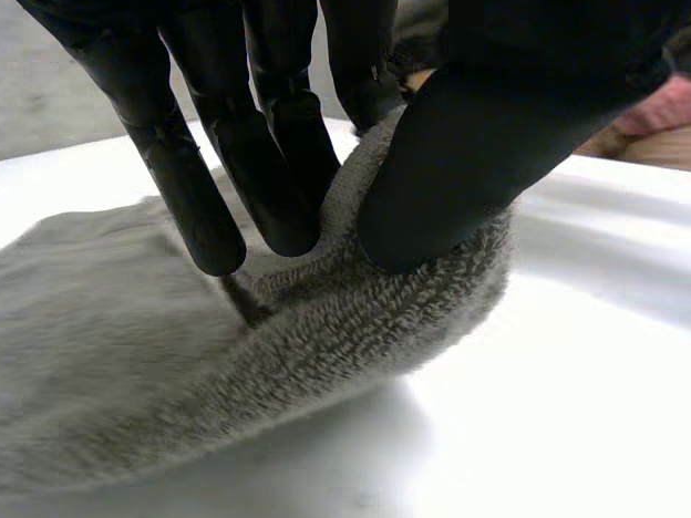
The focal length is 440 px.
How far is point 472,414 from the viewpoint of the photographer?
20.6 cm

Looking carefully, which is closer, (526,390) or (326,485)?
(326,485)

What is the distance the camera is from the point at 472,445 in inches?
7.56

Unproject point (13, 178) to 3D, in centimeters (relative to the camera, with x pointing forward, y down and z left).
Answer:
(55.0, -10.3, 42.5)

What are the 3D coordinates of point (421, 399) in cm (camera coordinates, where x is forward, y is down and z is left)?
(21.6, 7.0, -3.8)

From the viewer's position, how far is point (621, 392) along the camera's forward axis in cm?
21.3

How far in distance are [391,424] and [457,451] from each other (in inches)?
1.25

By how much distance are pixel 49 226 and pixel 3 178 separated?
8.93 inches

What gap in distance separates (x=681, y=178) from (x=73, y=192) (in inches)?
26.26

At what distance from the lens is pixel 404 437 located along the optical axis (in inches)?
7.75

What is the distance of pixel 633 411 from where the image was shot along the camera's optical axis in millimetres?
203

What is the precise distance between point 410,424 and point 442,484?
32 millimetres

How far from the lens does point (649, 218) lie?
0.375 meters

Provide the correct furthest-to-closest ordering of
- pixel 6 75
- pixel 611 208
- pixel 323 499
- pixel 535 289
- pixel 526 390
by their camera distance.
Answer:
1. pixel 6 75
2. pixel 611 208
3. pixel 535 289
4. pixel 526 390
5. pixel 323 499

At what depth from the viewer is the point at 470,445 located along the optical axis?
0.192 m

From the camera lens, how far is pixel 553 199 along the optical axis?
421 mm

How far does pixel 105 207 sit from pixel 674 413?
49.6cm

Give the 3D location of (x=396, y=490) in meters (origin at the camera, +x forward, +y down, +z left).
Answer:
(0.175, 0.094, -0.021)

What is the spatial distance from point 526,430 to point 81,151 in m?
0.733

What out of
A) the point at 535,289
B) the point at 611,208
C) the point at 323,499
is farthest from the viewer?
the point at 611,208

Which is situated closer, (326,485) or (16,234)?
(326,485)

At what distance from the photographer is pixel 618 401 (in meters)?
0.209

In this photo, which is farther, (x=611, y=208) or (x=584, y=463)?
(x=611, y=208)
